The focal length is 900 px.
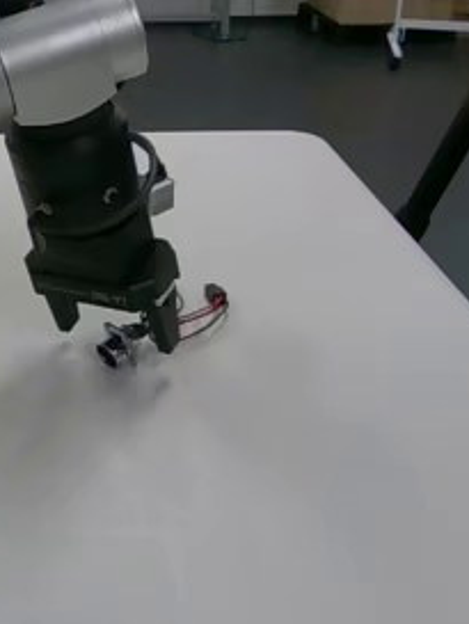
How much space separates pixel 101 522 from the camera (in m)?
0.576

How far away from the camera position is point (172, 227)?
1002 mm

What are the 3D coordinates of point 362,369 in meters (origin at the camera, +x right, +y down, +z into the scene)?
(0.102, 0.045, 0.765)

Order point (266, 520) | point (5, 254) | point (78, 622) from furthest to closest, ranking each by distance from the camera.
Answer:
1. point (5, 254)
2. point (266, 520)
3. point (78, 622)

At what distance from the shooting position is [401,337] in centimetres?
81.7

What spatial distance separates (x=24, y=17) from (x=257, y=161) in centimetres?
68.4

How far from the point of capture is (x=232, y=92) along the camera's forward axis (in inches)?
167.50

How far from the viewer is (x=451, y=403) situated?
28.79 inches

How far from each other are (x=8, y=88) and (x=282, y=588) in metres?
0.345

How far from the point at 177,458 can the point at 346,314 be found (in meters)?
0.270

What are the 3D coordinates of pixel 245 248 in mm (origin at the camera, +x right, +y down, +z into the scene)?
(11, -69, 964)

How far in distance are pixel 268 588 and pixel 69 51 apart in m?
0.349

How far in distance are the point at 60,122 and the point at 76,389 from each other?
8.70 inches

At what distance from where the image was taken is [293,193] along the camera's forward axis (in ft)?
3.651

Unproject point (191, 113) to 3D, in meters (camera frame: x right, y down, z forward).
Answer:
(-0.191, -0.887, 3.960)

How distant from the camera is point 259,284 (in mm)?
888

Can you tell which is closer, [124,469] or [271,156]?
[124,469]

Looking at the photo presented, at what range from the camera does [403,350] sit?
797mm

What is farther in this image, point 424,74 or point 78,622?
point 424,74

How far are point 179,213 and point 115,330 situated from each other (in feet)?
1.067

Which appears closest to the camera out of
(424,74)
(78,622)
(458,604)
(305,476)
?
(78,622)

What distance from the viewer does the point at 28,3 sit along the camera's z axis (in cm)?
57.8

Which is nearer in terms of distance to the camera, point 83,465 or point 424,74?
point 83,465
